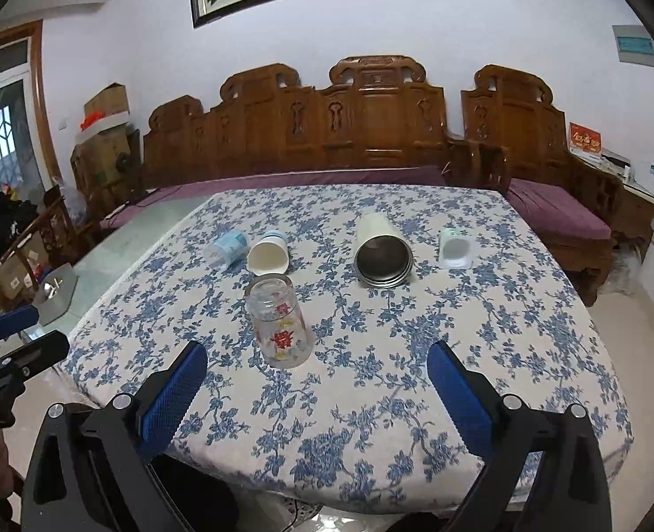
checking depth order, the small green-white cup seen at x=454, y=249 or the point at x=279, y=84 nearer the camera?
small green-white cup seen at x=454, y=249
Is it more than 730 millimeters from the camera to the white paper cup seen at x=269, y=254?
No.
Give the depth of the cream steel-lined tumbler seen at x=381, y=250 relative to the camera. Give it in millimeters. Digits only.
434
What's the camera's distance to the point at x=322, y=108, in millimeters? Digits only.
1346
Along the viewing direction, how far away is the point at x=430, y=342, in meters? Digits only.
0.329
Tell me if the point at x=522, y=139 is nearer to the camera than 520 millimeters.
No.
